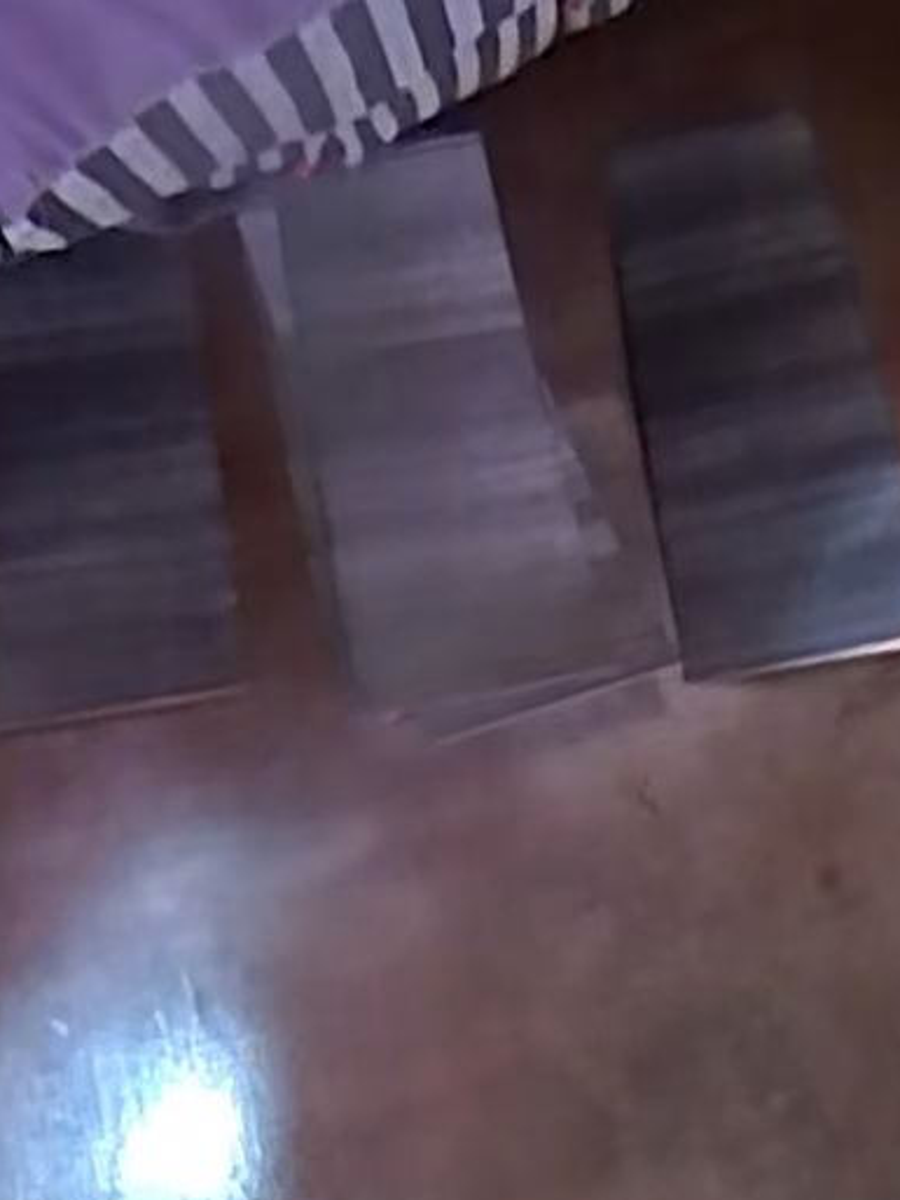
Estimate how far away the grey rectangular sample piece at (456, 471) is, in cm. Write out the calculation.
Edges: (359, 170), (533, 711)
Physical size ≈ 18.6 cm
Size in the image = √((533 − 359)² + (711 − 170)²) = 568 px
Focal length ≈ 1570 px
Distance = focal length × physical size / size in the image = 1570 × 18.6 / 568 = 51.4 cm
